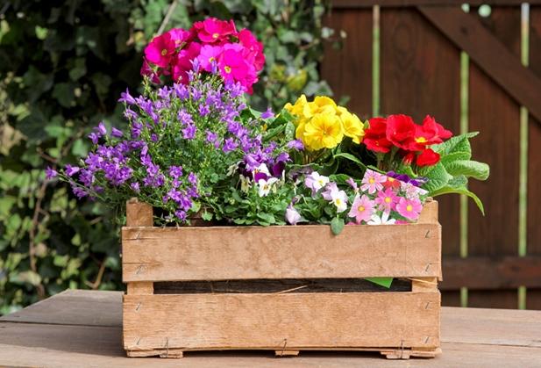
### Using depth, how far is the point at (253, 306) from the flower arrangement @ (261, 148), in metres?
0.19 meters

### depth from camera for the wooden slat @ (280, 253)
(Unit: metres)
1.57 meters

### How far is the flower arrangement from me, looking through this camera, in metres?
1.59 meters

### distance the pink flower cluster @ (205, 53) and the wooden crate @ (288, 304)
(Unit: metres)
0.32 meters

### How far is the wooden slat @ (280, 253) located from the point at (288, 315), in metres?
0.08 meters

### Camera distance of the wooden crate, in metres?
1.59 meters

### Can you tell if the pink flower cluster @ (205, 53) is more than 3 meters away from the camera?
no

